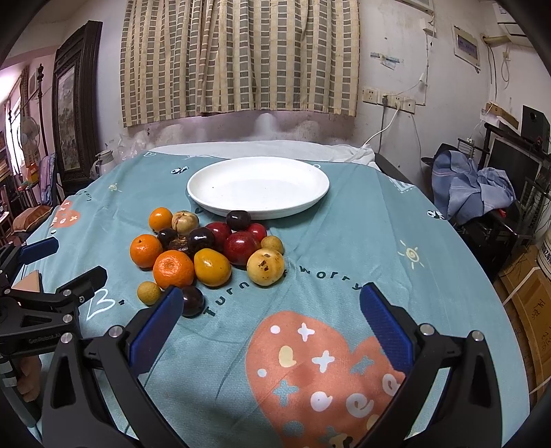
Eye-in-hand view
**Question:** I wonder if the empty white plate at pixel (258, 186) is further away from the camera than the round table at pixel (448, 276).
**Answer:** Yep

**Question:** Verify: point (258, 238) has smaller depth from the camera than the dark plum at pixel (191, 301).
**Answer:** Nope

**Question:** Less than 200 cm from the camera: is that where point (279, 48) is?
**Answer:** Yep

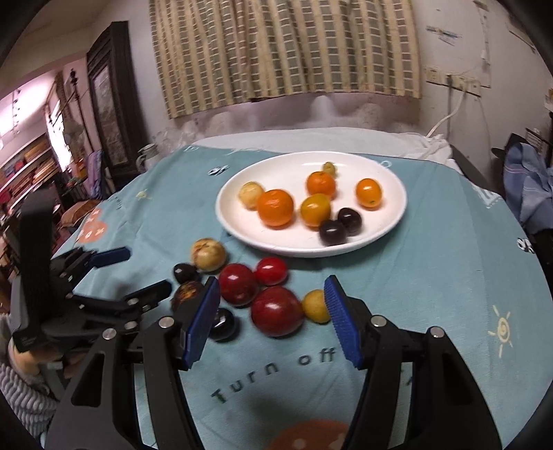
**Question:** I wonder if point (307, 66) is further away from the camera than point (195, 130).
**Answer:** Nope

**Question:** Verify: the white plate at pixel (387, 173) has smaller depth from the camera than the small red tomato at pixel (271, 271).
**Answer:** Nope

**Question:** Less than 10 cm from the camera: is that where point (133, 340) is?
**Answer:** Yep

